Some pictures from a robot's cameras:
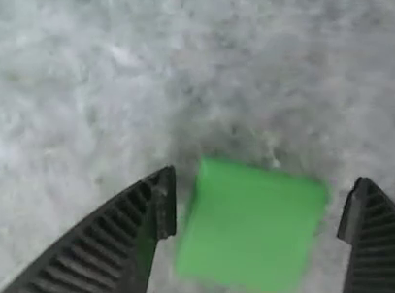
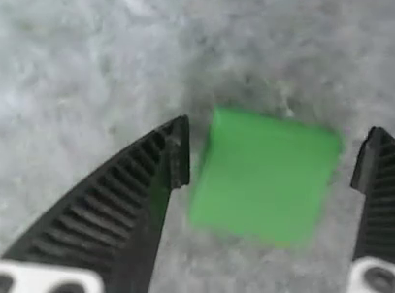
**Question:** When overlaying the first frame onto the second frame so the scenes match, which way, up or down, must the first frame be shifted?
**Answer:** up

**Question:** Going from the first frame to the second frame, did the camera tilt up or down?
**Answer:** down

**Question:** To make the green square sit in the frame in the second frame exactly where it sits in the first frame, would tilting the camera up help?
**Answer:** yes

